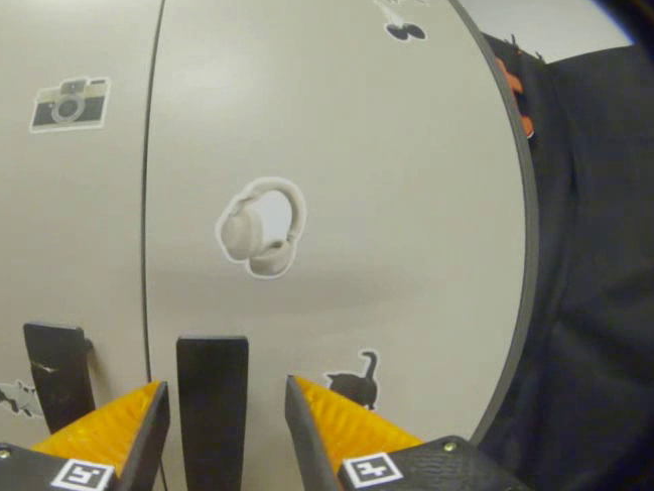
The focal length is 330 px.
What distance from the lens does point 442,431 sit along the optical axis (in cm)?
20.7

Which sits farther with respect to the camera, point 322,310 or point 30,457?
point 322,310

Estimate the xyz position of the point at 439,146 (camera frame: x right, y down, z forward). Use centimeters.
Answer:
(8.5, -7.6, 21.4)

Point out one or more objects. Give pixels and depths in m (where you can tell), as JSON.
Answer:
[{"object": "cat", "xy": [354, 382]}, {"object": "shoe cabinet", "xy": [201, 130], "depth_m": 0.158}]

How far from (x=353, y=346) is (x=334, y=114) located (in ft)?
0.509

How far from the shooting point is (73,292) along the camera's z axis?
5.16 inches

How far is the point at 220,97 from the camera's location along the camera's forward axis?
163 mm

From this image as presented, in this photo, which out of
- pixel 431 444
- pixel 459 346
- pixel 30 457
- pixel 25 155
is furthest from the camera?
pixel 459 346

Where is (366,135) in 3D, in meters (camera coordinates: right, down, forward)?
(0.028, -0.076, 0.192)

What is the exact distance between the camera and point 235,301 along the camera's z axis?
16.0 centimetres

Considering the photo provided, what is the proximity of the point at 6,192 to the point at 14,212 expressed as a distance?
0.67 inches

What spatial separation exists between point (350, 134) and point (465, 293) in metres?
0.140

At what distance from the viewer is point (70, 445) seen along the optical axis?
0.054 metres

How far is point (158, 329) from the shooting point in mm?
146

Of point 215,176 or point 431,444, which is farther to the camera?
point 215,176

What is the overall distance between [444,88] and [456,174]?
3.33 inches

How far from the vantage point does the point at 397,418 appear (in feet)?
0.630

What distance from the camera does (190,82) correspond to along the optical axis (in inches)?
6.22
